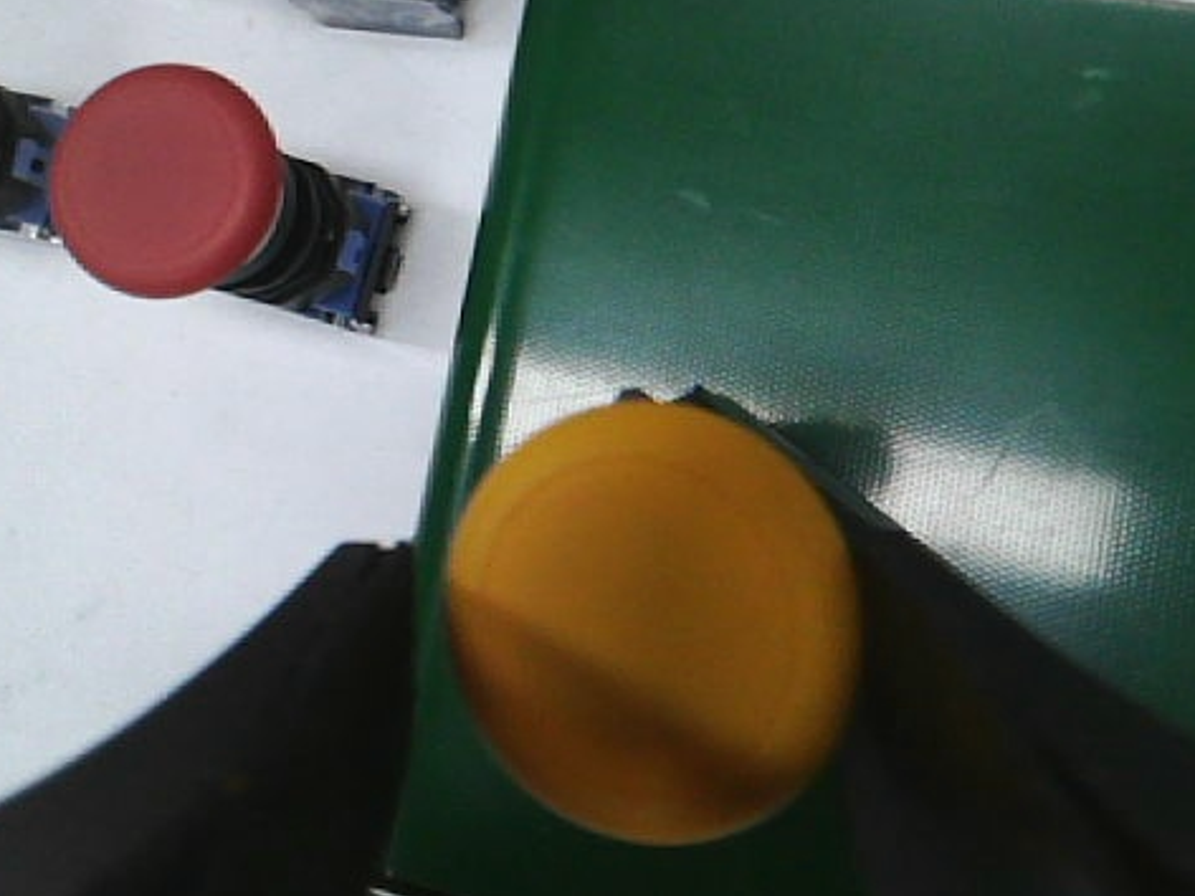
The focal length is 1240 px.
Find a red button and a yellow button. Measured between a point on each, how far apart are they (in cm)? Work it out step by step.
Red button: pixel (170, 168), depth ~ 20.0 cm
Yellow button: pixel (654, 598), depth ~ 10.8 cm
Offset in the image plane ~ 8.9 cm
Depth offset = 20.0 - 10.8 = 9.2 cm
Total distance = sqrt(offset in the image plane**2 + depth offset**2) = sqrt(8.9**2 + 9.2**2) = 12.8 cm
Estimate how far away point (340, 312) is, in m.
0.250
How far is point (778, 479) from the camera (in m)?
0.112
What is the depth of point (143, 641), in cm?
27.1
